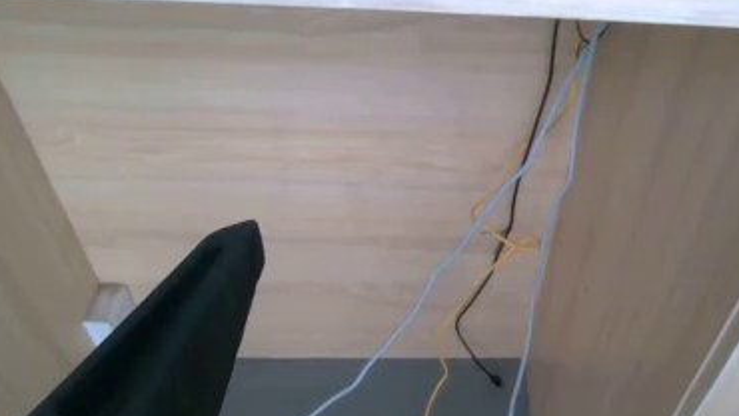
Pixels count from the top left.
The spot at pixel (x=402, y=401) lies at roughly 118.0 cm from the camera.
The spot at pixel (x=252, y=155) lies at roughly 97.6 cm from the camera.
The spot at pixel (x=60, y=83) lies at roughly 93.0 cm from the camera.
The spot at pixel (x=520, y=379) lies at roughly 117.6 cm from the camera.
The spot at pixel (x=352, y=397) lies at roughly 119.4 cm from the camera.
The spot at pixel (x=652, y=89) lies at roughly 60.6 cm from the camera.
